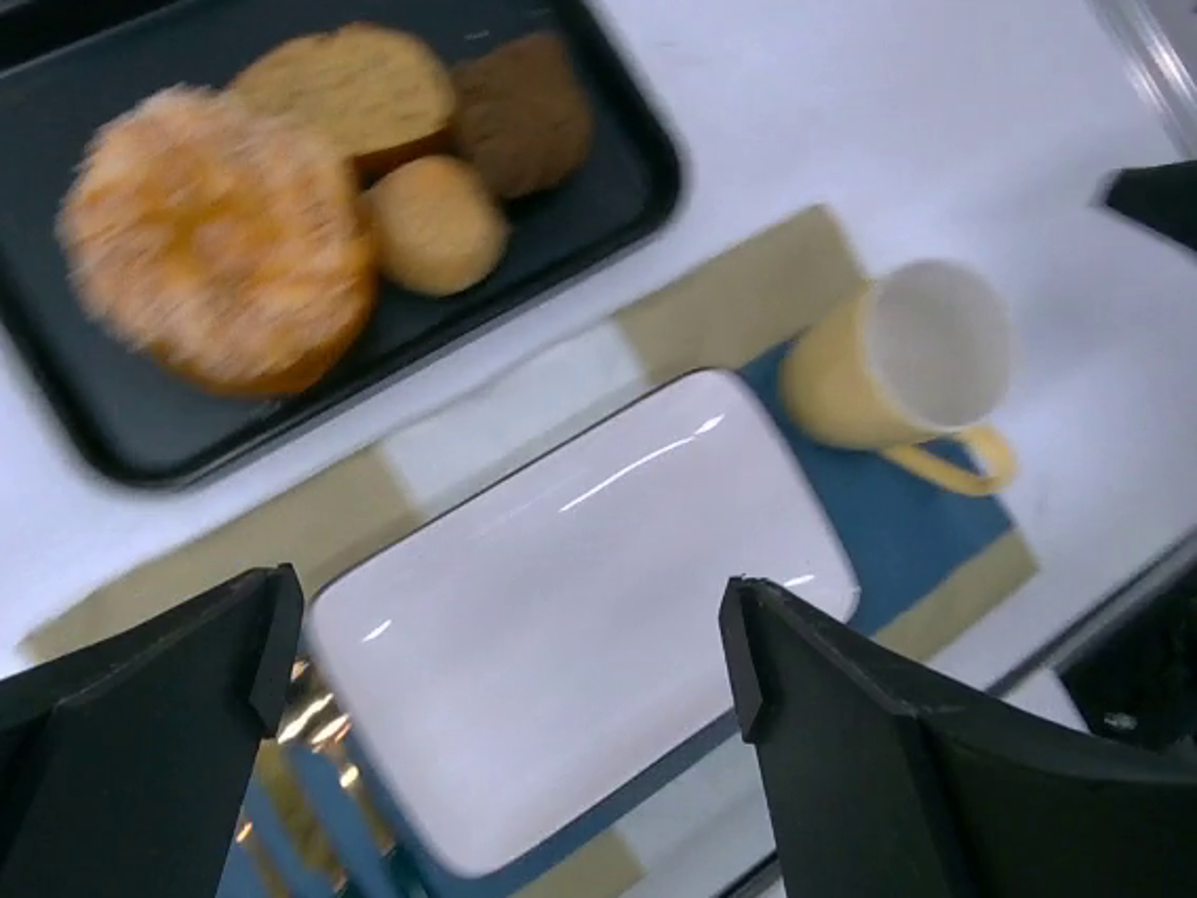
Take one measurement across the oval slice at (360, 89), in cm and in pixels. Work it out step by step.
Actual size ≈ 9.0 cm
Endpoints: (284, 43), (441, 138)
Size in pixels = √((441 − 284)² + (138 − 43)²) = 184 px
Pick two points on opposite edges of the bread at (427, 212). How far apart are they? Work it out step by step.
Actual size ≈ 6.4 cm
Endpoints: (403, 164), (464, 286)
Size in pixels = √((464 − 403)² + (286 − 164)²) = 136 px
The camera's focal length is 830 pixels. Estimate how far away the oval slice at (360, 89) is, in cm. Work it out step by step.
Depth = focal length × actual size ÷ size in pixels = 830 × 9.0 ÷ 184 = 40.6 cm
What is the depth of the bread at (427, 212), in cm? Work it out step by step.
Depth = focal length × actual size ÷ size in pixels = 830 × 6.4 ÷ 136 = 39.1 cm
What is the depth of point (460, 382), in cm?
42.5
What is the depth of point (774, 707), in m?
0.127
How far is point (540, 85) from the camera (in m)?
0.403
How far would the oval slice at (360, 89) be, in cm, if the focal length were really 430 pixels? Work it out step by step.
Depth = focal length × actual size ÷ size in pixels = 430 × 9.0 ÷ 184 = 21.0 cm
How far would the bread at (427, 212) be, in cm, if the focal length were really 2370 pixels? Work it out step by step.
Depth = focal length × actual size ÷ size in pixels = 2370 × 6.4 ÷ 136 = 111.5 cm
